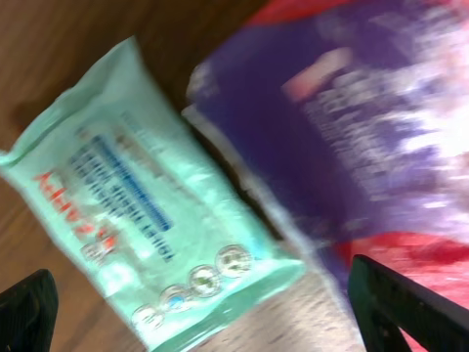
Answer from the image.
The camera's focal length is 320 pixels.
If the gripper were to line up with the teal packet, would it shift left or right? Going by the photo, left.
Tell me how much farther the gripper must advance to line up with the teal packet. Report lengths in cm. Estimated 4.4 centimetres.
